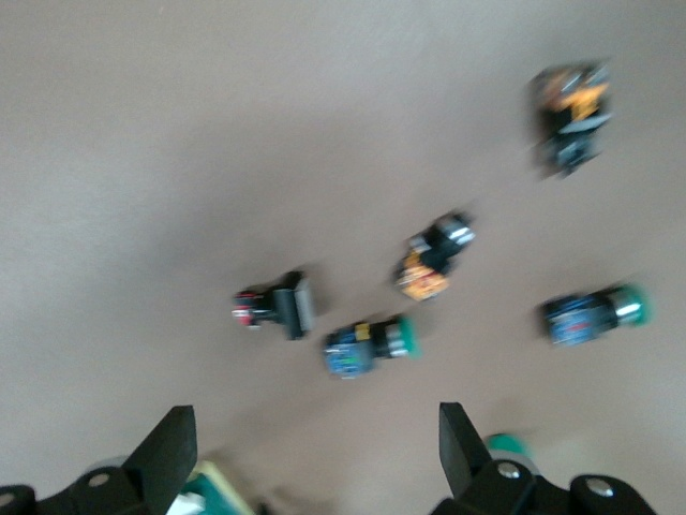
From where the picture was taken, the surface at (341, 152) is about 32.0 cm away.
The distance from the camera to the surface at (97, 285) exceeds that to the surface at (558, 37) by 5.9 cm.
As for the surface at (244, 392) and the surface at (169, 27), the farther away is the surface at (244, 392).
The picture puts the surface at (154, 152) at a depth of 31.5 cm.
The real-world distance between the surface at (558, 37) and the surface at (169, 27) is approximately 27.5 cm.
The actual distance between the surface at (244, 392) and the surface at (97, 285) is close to 16.5 cm.
